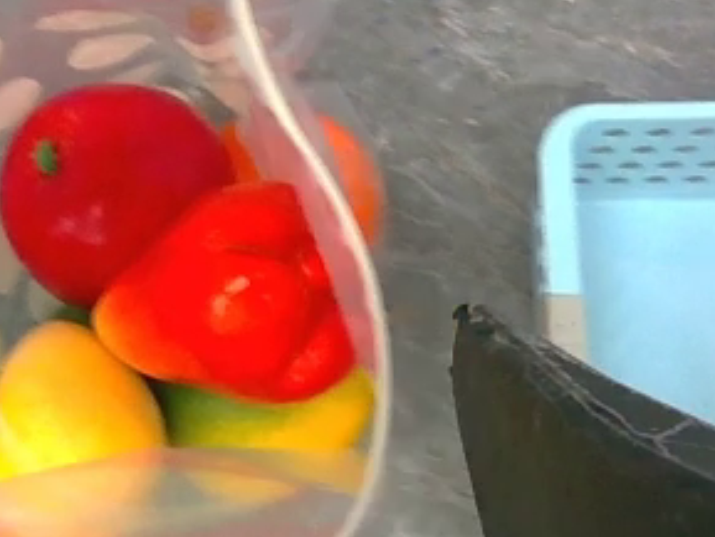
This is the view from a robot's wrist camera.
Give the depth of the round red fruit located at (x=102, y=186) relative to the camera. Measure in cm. 29.0 cm
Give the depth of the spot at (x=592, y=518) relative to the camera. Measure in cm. 10.1 cm
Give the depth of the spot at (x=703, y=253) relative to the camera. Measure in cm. 41.1 cm
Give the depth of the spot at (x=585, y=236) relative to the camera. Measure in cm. 41.0 cm
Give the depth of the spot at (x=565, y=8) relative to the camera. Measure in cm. 43.6 cm
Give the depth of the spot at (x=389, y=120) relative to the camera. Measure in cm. 42.0 cm
